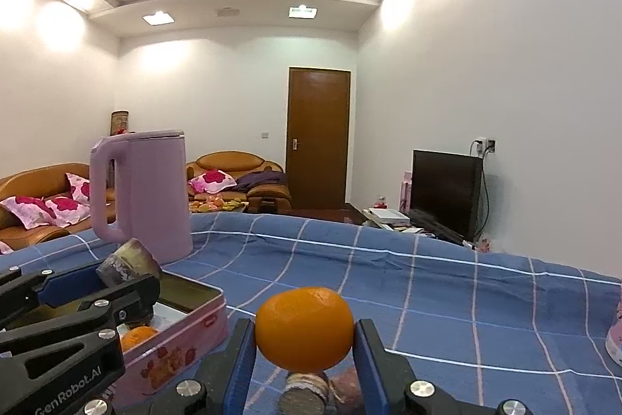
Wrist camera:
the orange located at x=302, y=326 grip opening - 3.7 cm
